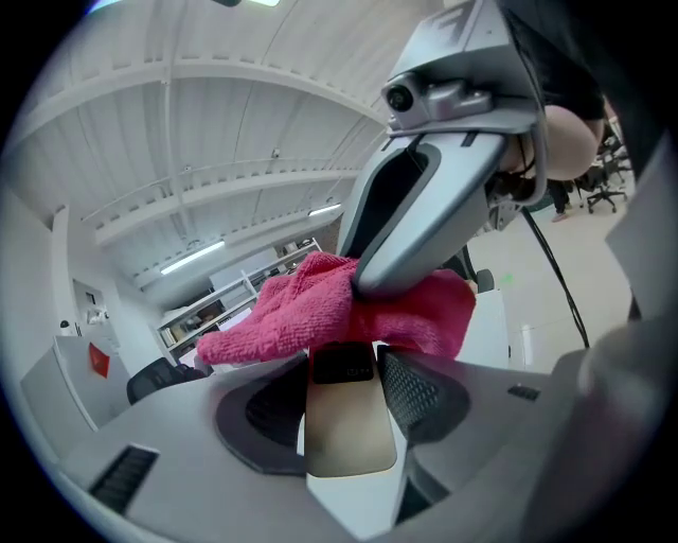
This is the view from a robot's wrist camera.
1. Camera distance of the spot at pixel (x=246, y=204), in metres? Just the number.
2.593
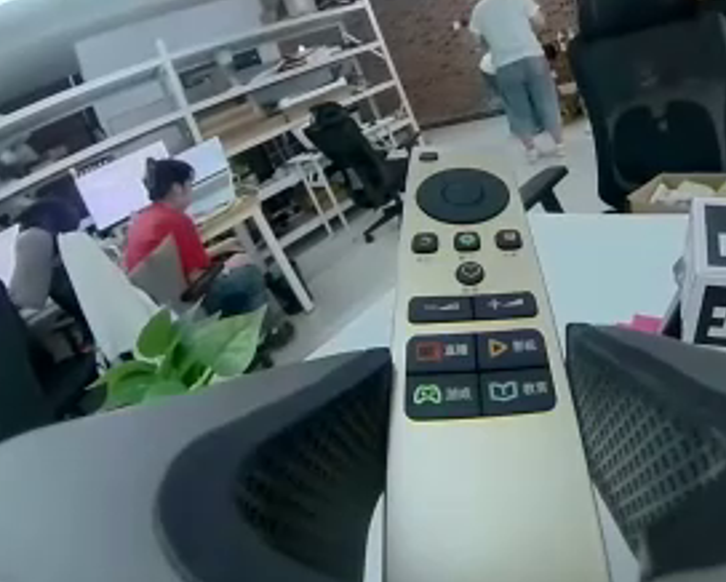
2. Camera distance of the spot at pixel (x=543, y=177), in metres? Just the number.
1.003
